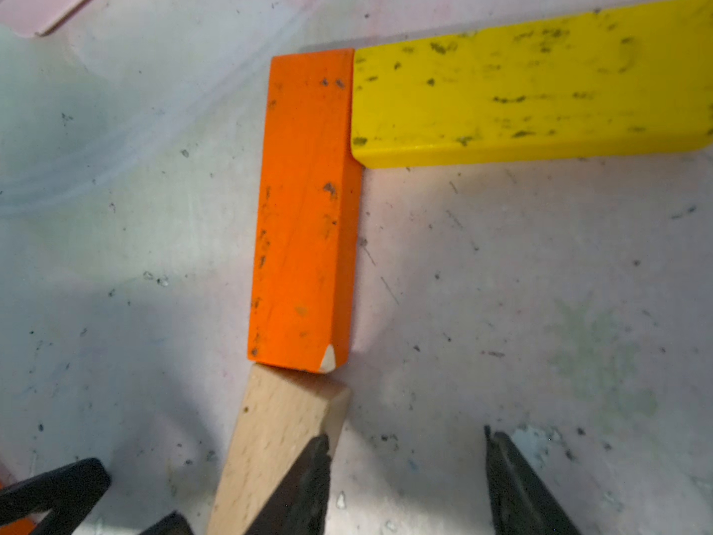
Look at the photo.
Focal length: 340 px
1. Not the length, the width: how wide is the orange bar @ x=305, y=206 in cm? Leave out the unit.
3.1
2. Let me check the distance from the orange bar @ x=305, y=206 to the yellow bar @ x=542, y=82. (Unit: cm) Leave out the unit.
6.9
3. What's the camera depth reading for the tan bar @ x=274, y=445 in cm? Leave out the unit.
9.9
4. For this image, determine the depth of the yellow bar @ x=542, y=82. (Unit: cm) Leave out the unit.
8.2
